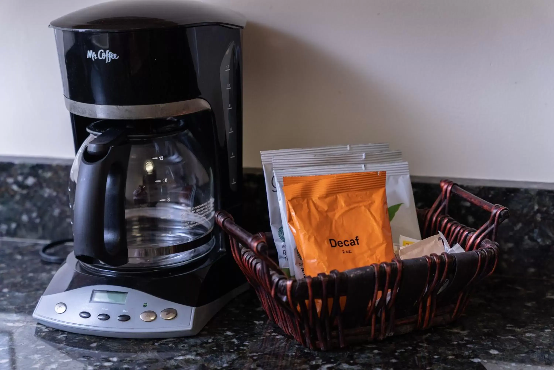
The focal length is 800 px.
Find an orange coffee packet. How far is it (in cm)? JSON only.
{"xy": [339, 220], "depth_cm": 80.1}
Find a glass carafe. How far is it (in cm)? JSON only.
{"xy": [141, 195], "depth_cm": 84.8}
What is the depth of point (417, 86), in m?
0.910
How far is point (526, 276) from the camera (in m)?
0.935
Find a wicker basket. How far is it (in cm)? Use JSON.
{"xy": [375, 282], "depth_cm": 73.4}
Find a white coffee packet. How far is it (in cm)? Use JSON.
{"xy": [393, 198], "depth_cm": 86.6}
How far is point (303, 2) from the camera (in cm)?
90.1
